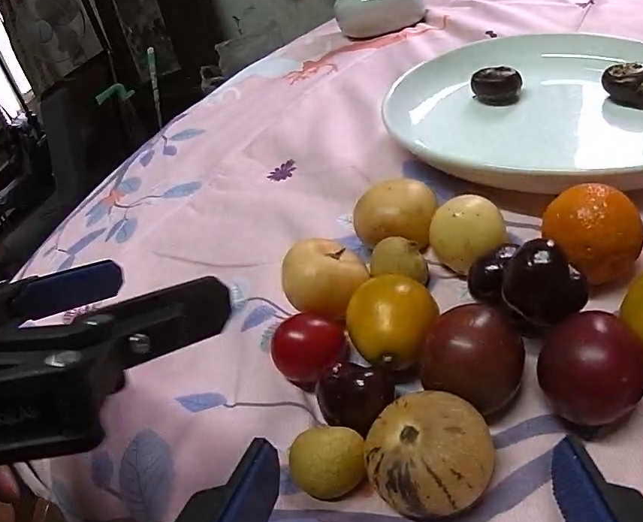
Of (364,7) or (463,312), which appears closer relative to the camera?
(463,312)

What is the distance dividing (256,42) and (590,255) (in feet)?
4.11

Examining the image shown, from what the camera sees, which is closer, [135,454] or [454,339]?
[454,339]

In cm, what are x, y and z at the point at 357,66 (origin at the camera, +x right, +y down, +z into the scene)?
(3.3, -23.5, 52.3)

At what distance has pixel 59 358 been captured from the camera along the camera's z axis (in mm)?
86

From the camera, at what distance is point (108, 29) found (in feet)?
5.67

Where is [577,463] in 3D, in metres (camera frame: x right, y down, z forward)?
(0.059, 0.047, 0.089)

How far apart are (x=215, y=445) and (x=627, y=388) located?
0.16 m

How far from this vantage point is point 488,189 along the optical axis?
0.823 ft

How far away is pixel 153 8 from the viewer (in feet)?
4.98

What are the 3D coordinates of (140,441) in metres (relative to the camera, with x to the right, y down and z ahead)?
(-0.087, 0.078, 0.191)

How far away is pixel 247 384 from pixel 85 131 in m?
2.13

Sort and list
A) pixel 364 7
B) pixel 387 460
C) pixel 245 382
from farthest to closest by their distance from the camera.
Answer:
pixel 364 7, pixel 245 382, pixel 387 460

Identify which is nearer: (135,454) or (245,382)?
(135,454)

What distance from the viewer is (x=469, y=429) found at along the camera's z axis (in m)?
0.12

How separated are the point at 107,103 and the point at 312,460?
209.7cm

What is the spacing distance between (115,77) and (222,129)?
69.67 inches

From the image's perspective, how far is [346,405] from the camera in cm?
16.0

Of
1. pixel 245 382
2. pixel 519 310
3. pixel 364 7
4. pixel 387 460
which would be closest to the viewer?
pixel 387 460

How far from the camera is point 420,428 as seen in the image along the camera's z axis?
129 millimetres

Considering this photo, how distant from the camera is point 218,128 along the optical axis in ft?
1.67

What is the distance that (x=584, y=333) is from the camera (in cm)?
13.1

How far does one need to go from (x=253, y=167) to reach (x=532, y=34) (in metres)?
0.28
